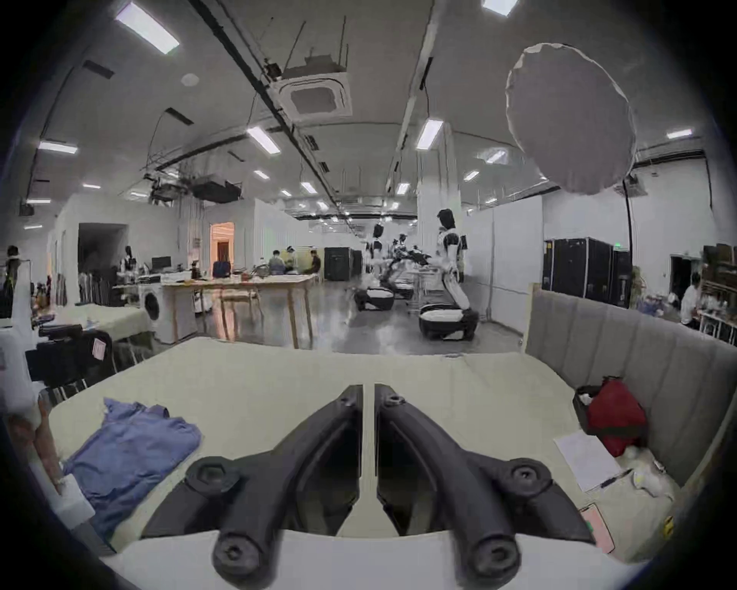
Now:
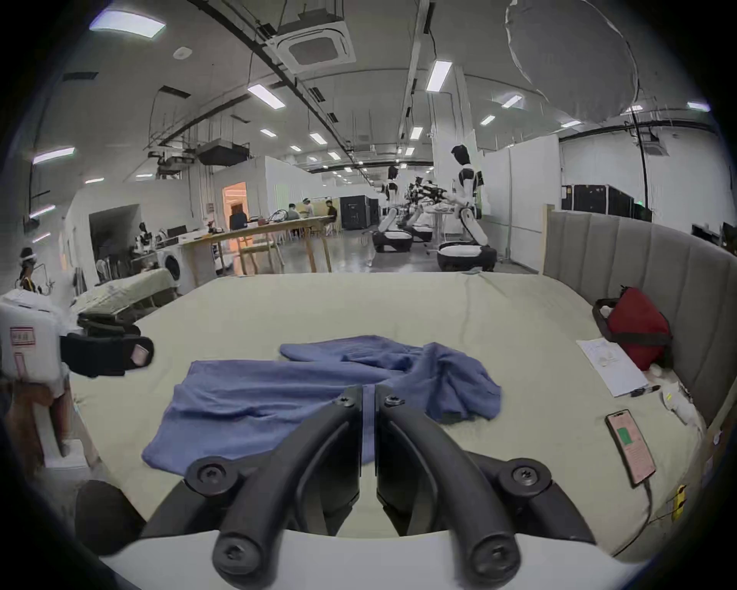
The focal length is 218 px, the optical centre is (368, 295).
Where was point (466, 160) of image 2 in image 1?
[451, 224]
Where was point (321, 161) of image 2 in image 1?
[309, 208]
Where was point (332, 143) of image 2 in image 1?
[321, 192]
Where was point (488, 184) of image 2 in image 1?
[471, 247]
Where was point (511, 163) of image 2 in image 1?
[494, 223]
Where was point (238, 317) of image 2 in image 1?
[218, 403]
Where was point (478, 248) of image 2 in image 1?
[460, 312]
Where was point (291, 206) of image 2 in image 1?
[276, 253]
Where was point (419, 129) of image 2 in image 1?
[406, 185]
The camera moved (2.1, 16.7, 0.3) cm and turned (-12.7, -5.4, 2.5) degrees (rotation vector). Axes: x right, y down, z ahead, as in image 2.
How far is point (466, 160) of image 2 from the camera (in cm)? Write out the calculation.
Match in image 1: (451, 224)
Lens distortion: too large to triangulate
Depth ≈ 200.6 cm
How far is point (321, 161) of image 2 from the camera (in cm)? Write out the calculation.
Match in image 1: (309, 208)
Lens distortion: too large to triangulate
Depth ≈ 742.2 cm
